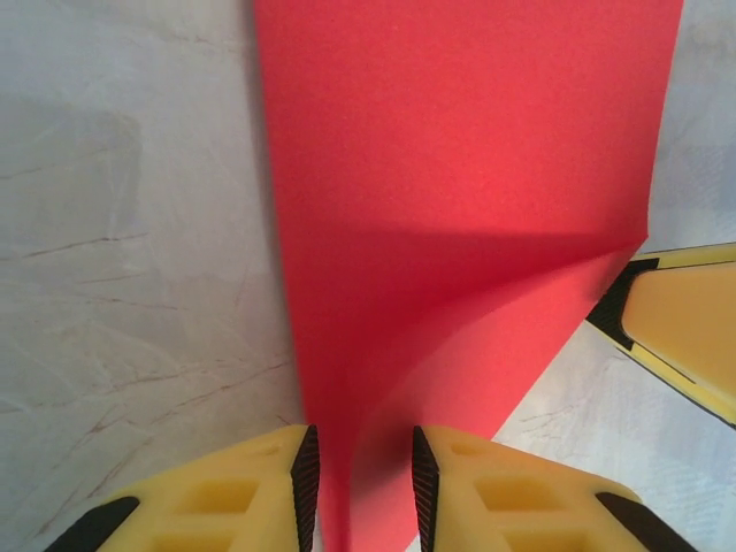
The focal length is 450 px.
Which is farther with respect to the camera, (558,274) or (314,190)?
(558,274)

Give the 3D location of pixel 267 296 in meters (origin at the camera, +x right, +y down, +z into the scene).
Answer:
(-0.019, 0.004, 0.091)

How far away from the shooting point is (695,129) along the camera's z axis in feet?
0.602

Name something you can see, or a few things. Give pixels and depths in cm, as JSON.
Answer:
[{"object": "red paper", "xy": [460, 173], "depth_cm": 11.0}]

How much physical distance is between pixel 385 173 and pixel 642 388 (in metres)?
0.175

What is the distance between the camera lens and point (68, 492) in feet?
0.253

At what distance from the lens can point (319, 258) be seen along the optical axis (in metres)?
0.095

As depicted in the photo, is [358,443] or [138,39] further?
[358,443]

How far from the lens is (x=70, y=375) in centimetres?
7.4

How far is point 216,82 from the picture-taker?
0.257 ft

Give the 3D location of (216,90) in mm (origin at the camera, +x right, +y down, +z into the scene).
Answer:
(-25, -33, 78)

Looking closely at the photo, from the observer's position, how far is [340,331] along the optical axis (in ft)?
0.331

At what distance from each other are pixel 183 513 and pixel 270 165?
60 millimetres

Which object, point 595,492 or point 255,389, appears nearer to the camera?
point 595,492

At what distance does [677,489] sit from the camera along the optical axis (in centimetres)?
25.6

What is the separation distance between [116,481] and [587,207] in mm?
140

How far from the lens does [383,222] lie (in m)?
0.101

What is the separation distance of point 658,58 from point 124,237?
17.4 cm
